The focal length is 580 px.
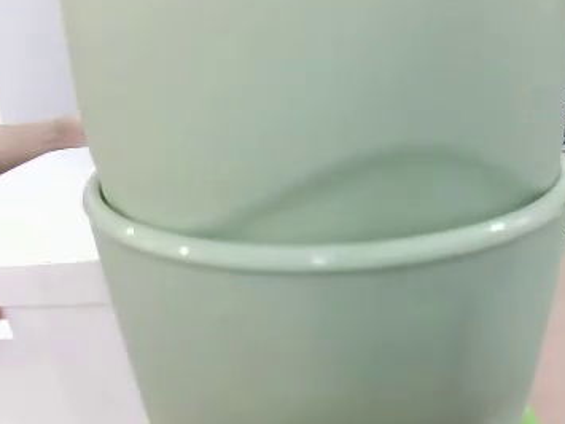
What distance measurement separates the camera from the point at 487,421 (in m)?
0.08

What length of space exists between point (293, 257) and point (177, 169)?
17mm

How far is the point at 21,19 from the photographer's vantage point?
1.92 meters

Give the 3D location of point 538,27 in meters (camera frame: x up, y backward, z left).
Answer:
(0.022, -0.061, -0.030)

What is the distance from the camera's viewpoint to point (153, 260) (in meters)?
0.07

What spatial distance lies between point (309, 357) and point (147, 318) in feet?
0.08

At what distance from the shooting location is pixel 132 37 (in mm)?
61

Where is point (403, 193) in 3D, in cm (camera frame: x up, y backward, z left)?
(0.2, -6.2, -1.3)

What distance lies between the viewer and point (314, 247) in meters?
0.06

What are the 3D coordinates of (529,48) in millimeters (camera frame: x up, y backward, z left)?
(19, -61, -29)

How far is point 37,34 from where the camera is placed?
6.644 feet

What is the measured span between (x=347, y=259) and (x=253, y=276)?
0.01m

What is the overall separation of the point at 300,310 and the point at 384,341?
11 millimetres

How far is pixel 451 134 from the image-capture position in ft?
0.20

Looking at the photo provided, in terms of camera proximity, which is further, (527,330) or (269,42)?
(527,330)

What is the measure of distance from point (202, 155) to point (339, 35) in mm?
20

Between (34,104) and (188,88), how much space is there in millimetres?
2197

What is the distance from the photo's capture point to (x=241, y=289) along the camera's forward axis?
6.6 centimetres

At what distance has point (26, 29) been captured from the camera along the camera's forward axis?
195.1 centimetres
